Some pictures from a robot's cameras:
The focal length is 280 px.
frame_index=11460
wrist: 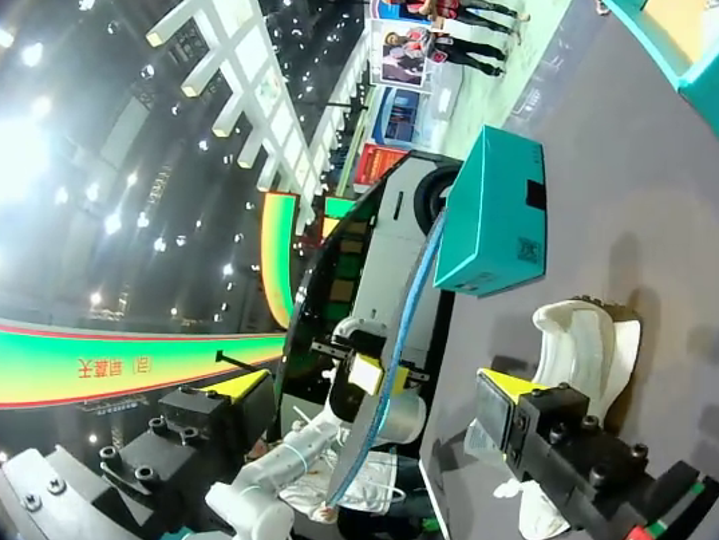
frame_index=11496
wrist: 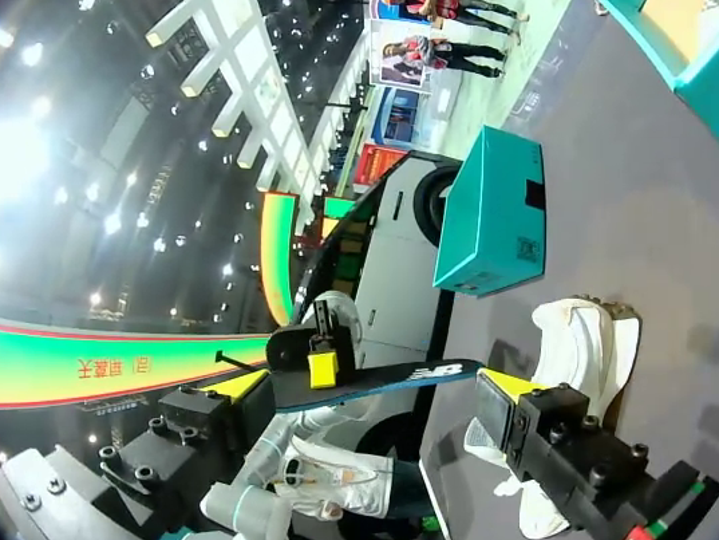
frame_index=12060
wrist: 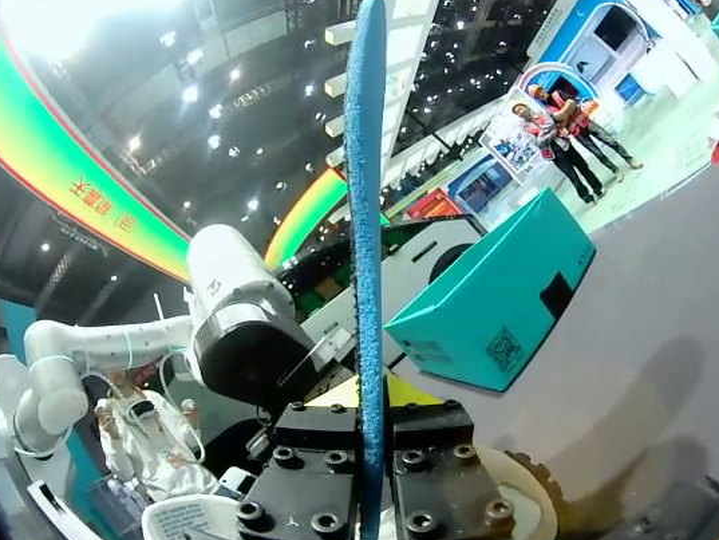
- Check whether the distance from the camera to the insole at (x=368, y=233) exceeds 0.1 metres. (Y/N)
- N
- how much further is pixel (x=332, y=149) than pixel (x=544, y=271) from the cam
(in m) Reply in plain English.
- Estimated 6.84 metres.
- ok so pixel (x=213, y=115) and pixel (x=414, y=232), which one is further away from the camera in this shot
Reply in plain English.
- Pixel (x=213, y=115) is the more distant one.
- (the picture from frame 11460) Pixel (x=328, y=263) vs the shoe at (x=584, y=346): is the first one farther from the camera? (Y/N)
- Y
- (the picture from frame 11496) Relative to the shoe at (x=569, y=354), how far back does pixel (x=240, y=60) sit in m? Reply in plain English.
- Around 4.72 metres, I think.
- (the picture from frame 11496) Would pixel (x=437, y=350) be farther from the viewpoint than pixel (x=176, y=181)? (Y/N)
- N
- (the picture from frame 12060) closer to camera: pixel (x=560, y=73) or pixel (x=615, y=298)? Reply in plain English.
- Pixel (x=615, y=298), by the look of it.
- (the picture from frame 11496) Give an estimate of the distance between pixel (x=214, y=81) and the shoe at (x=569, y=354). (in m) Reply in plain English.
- Straight line: 7.46 metres.
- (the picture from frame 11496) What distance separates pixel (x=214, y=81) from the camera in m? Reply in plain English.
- It's 4.93 metres away.
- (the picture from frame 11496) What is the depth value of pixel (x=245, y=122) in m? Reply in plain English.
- Pixel (x=245, y=122) sits about 6.19 metres away.
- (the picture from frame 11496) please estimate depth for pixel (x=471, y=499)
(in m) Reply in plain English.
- It's about 0.41 metres away.
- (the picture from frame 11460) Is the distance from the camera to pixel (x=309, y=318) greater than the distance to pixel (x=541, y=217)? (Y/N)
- Y
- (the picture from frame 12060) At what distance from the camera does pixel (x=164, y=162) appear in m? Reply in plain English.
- It's roughly 4.54 metres from the lens.
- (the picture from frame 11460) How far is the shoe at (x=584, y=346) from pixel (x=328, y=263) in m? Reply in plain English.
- 2.79 metres
